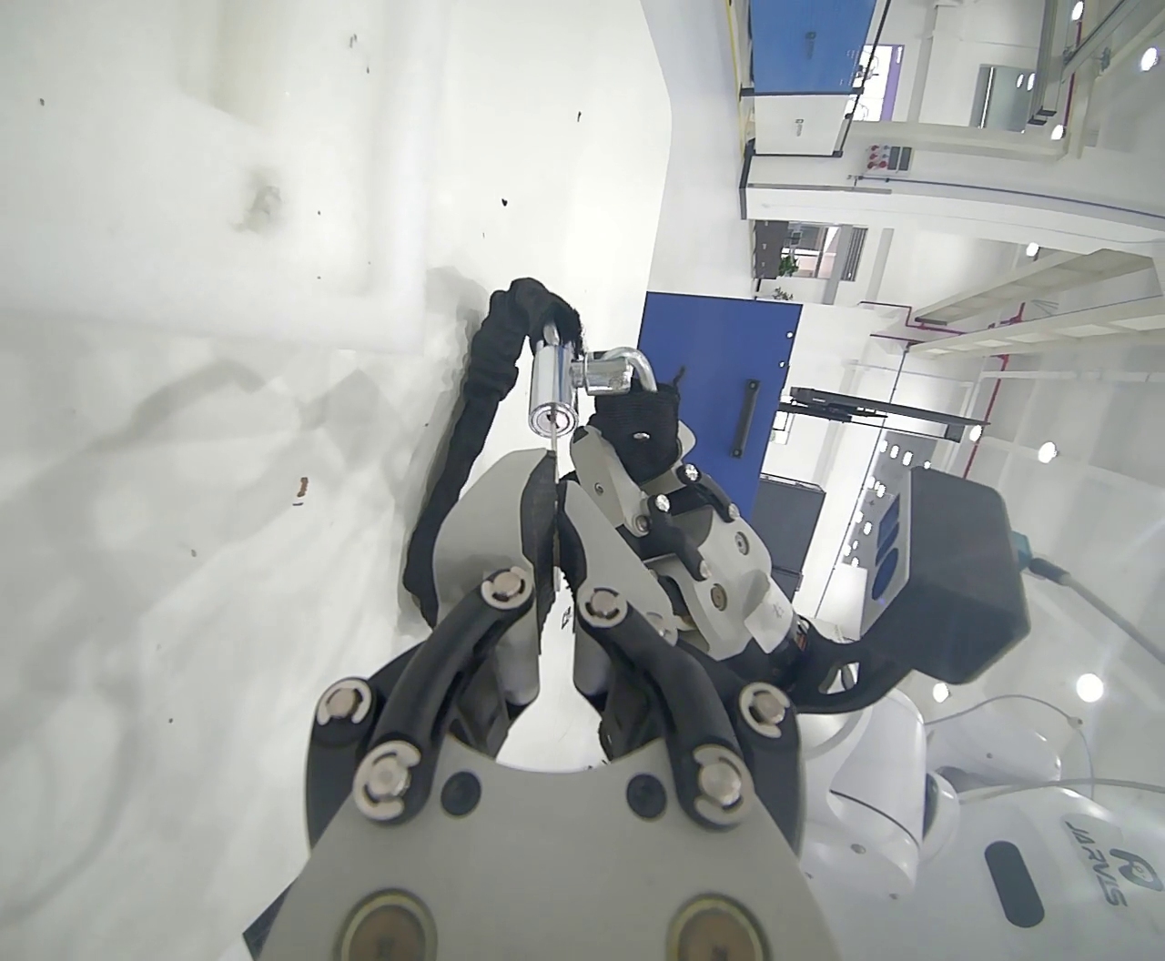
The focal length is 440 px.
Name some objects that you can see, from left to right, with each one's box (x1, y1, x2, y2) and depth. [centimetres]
blue cabinet: [639, 292, 801, 518], 76.3 cm
blue cabinet: [750, 0, 876, 96], 319.5 cm

